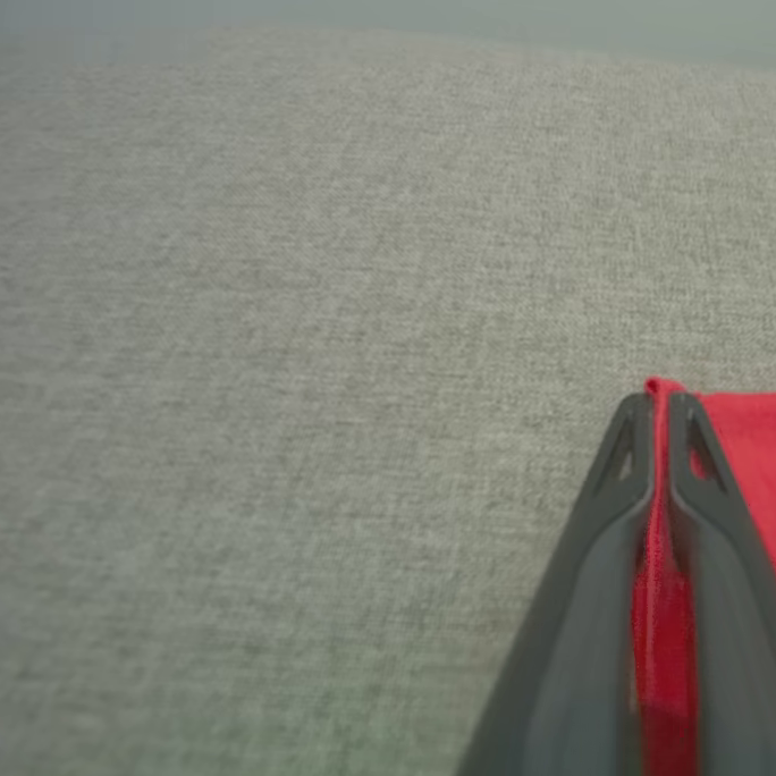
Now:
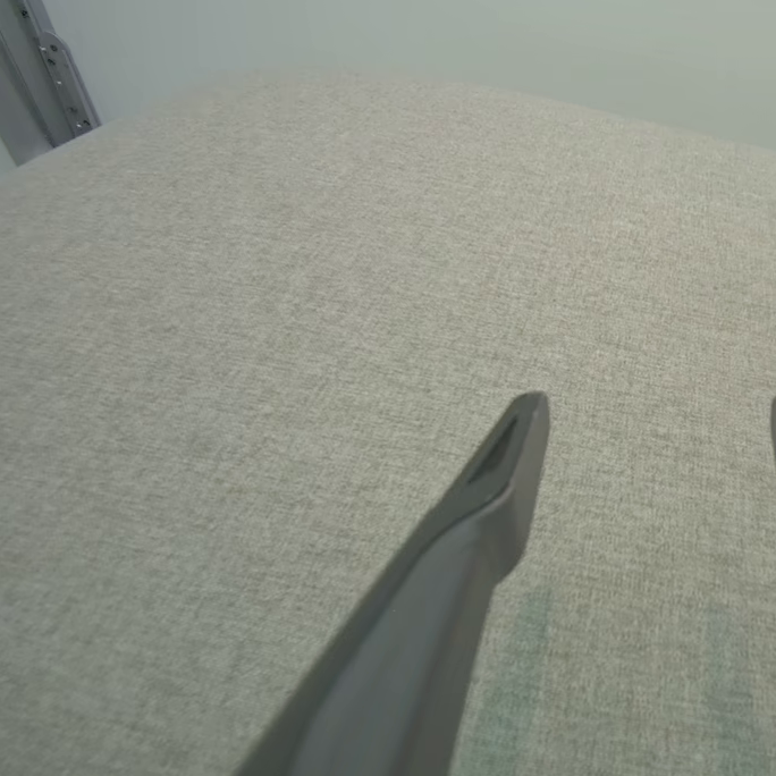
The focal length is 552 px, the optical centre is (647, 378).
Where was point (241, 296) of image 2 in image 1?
out of view
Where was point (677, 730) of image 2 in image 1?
out of view
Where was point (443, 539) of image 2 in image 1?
on the gripper
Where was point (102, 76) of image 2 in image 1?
out of view
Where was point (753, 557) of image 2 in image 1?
out of view
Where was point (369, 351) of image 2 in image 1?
out of view
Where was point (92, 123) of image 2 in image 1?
out of view
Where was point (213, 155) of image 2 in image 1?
out of view
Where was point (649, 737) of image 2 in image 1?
out of view
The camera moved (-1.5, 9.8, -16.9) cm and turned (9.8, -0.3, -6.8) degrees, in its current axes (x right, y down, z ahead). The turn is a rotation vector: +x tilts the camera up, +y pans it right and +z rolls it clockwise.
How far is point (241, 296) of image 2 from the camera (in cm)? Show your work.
In image 1: out of view, so can't triangulate
Estimated depth ≈ 19.1 cm
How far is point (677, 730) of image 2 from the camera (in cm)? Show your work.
In image 1: out of view, so can't triangulate
Estimated depth ≈ 12.9 cm
